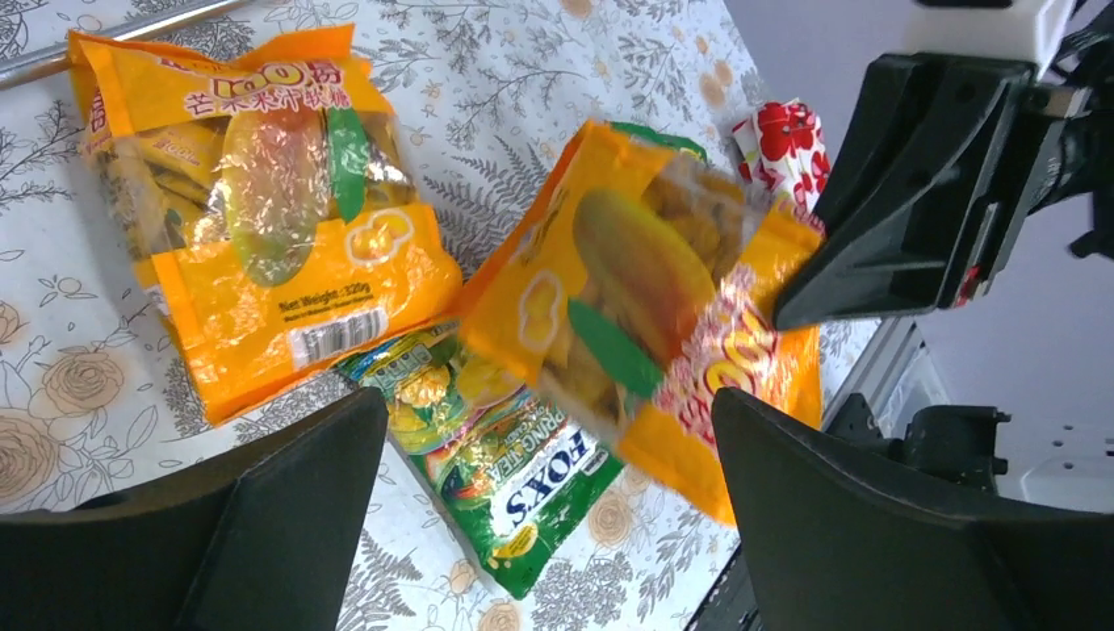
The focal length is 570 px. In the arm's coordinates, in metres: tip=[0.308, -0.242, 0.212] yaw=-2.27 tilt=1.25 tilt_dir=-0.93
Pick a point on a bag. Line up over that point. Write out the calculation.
Bag: at (296, 268)
Going straight down, the gripper lands at: (342, 444)
Error right in the image ≈ -0.046 m
Error up in the image ≈ 0.070 m
Image right, in the arm's axes = (cos(yaw), sin(yaw)) = (cos(-2.27), sin(-2.27)) = (-0.644, -0.765)
Image up, in the arm's axes = (-sin(yaw), cos(yaw)) = (0.765, -0.644)
Move = error right * image right + error up * image up = -0.046 * (-0.644, -0.765) + 0.070 * (0.765, -0.644) = (0.083, -0.010) m
Goal = tip + move = (0.308, -0.242) + (0.083, -0.010) = (0.391, -0.252) m
Length of the move = sqrt(0.083^2 + (-0.010)^2) = 0.084 m
Already lined up (within 0.02 m)? 0.084 >= 0.02, so no
